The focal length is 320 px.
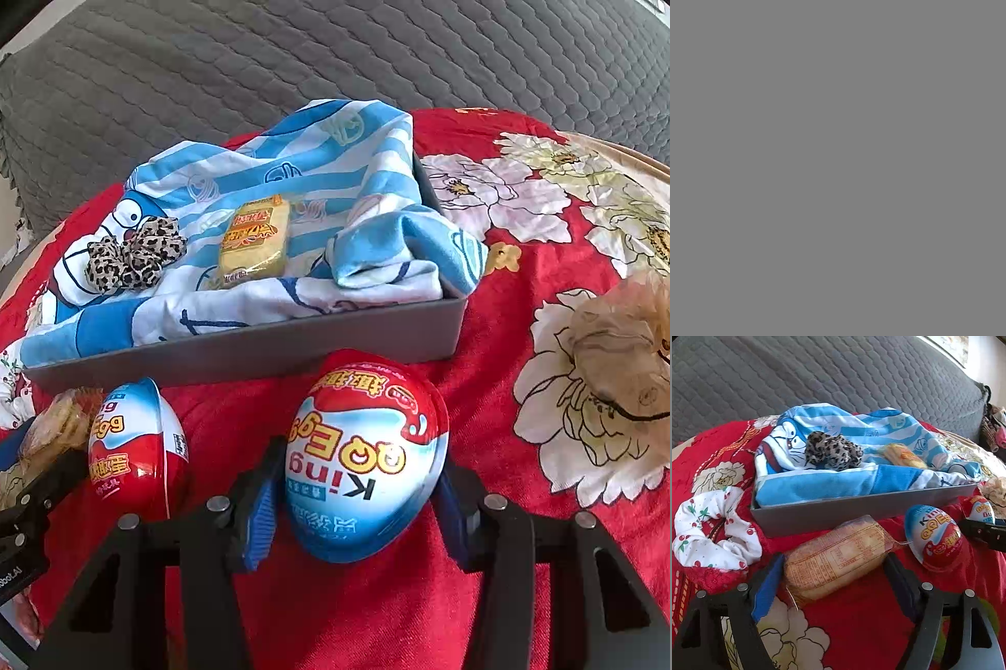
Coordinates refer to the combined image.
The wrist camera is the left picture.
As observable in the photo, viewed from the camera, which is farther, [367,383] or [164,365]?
[164,365]

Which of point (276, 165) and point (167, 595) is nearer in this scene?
point (167, 595)

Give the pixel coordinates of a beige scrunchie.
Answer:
(644,350)

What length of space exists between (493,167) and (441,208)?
150 millimetres

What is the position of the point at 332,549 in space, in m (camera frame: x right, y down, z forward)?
(-0.002, 0.062, 0.076)

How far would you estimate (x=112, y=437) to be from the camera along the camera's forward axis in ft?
0.313

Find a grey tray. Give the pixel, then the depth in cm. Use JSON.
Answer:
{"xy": [258, 350], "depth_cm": 12.6}

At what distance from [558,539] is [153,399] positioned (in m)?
0.151

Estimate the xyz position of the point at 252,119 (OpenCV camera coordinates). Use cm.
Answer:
(-14.9, -38.0, 44.8)

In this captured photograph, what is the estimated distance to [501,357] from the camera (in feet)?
0.382

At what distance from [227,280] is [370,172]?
3.92 inches

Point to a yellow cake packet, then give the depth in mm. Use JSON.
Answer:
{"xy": [255, 240], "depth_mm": 163}

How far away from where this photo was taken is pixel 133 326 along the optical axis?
0.416 feet

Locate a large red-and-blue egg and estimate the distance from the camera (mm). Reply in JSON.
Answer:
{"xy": [367, 454], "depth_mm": 77}

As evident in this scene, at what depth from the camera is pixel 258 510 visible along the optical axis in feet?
0.236

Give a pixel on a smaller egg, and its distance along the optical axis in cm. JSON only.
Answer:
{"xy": [137, 454], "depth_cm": 9.6}

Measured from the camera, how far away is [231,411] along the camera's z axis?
0.136m

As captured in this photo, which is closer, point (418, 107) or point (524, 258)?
point (524, 258)

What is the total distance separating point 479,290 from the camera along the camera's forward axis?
143mm

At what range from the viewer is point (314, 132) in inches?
9.29

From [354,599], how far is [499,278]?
0.155m

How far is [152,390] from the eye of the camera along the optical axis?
0.399 feet
